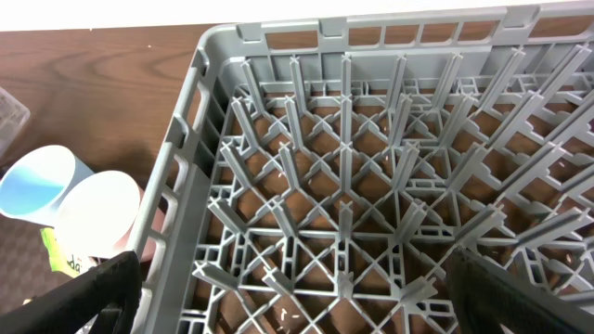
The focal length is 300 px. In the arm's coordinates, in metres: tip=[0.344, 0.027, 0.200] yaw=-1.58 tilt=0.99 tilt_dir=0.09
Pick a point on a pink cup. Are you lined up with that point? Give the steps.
Pink cup: pixel (97, 210)
Going straight down, the gripper lands at: (326, 323)
Error right in the image ≈ -0.193 m
Error up in the image ≈ 0.082 m
Image right, in the arm's axes = (cos(yaw), sin(yaw)) = (cos(-1.58), sin(-1.58)) = (-0.009, -1.000)
Image up, in the arm's axes = (-sin(yaw), cos(yaw)) = (1.000, -0.009)
Move = error right × image right + error up × image up = -0.193 × (-0.009, -1.000) + 0.082 × (1.000, -0.009) = (0.084, 0.192) m
Goal = tip + move = (0.344, 0.027) + (0.084, 0.192) = (0.428, 0.219) m
Length of the move = √(0.084² + 0.192²) = 0.210 m
Lined up (within 0.02 m)? 0.210 ≥ 0.02, so no
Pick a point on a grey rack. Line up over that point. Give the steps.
Grey rack: pixel (357, 79)
Going straight down, the gripper lands at: (326, 323)
Error right in the image ≈ 0.052 m
Error up in the image ≈ 0.272 m
Image right, in the arm's axes = (cos(yaw), sin(yaw)) = (cos(-1.58), sin(-1.58)) = (-0.009, -1.000)
Image up, in the arm's axes = (-sin(yaw), cos(yaw)) = (1.000, -0.009)
Move = error right × image right + error up × image up = 0.052 × (-0.009, -1.000) + 0.272 × (1.000, -0.009) = (0.272, -0.054) m
Goal = tip + move = (0.344, 0.027) + (0.272, -0.054) = (0.616, -0.027) m
Length of the move = √(0.272² + (-0.054)²) = 0.277 m
Already lined up (within 0.02 m)? 0.277 ≥ 0.02, so no
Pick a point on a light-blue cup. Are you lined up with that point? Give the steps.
Light-blue cup: pixel (40, 179)
Going straight down, the gripper lands at: (326, 323)
Error right in the image ≈ -0.288 m
Error up in the image ≈ 0.127 m
Image right, in the arm's axes = (cos(yaw), sin(yaw)) = (cos(-1.58), sin(-1.58)) = (-0.009, -1.000)
Image up, in the arm's axes = (-sin(yaw), cos(yaw)) = (1.000, -0.009)
Move = error right × image right + error up × image up = -0.288 × (-0.009, -1.000) + 0.127 × (1.000, -0.009) = (0.130, 0.287) m
Goal = tip + move = (0.344, 0.027) + (0.130, 0.287) = (0.474, 0.314) m
Length of the move = √(0.130² + 0.287²) = 0.315 m
Lined up (within 0.02 m)? 0.315 ≥ 0.02, so no
